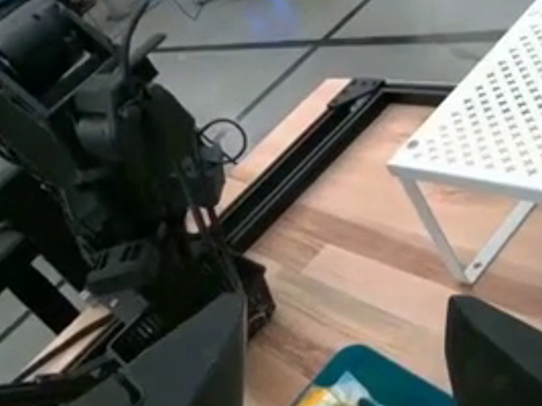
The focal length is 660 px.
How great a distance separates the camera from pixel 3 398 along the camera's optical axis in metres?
0.655

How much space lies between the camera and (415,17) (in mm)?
3339

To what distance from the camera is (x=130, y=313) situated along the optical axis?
769mm

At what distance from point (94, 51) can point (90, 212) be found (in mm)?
126

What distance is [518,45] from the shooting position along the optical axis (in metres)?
0.520

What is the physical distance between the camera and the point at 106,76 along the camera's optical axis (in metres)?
0.474

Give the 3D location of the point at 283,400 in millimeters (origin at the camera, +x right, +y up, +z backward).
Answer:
(11, -170, -566)

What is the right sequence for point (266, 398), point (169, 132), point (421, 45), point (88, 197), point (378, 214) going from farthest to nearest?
point (421, 45), point (378, 214), point (266, 398), point (88, 197), point (169, 132)

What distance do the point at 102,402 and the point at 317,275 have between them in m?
0.612

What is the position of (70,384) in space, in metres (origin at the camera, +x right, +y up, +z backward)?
(-0.210, -0.190, -0.695)

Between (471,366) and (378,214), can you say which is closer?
(471,366)

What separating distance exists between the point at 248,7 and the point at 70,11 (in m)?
4.700

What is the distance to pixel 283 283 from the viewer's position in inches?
27.23

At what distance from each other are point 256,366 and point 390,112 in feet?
1.278

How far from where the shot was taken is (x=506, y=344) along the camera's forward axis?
84 mm

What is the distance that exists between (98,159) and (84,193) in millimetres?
42

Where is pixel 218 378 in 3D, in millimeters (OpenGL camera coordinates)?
(-6, -21, -81)

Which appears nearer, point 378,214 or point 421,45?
point 378,214

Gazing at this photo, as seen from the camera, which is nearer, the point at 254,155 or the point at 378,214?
the point at 378,214

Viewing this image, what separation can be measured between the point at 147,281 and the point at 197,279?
13.9cm

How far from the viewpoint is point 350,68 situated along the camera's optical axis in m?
3.300

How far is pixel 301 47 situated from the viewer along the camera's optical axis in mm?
3844

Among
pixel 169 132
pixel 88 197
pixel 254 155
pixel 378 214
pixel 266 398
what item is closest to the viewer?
pixel 169 132
